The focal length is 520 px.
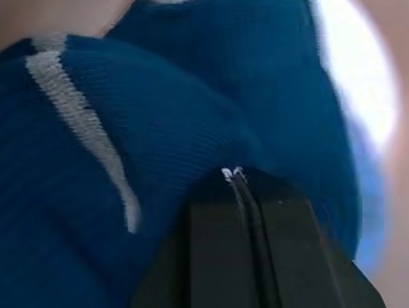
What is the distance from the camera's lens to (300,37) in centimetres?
12.8

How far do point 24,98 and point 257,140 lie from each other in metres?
0.05

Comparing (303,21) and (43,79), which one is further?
(303,21)

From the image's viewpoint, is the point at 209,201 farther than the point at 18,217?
No

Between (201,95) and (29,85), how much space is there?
0.04m

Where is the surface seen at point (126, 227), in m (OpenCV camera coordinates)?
(-0.015, 0.014, 0.102)

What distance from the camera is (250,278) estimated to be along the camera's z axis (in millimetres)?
65

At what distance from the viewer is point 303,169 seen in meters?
0.12

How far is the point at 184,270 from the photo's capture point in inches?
2.63

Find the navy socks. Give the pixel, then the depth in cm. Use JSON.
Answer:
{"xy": [99, 211], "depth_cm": 10.4}

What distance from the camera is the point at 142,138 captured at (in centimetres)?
10.0

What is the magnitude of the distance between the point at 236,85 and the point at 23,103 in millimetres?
47

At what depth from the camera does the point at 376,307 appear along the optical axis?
0.07 m

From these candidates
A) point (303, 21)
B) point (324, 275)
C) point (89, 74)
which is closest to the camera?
point (324, 275)

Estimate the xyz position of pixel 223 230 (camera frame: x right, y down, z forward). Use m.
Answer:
(0.002, 0.010, 0.071)

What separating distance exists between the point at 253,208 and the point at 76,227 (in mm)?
44

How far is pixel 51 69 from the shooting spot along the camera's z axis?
0.328ft

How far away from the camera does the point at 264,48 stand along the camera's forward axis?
4.88 inches
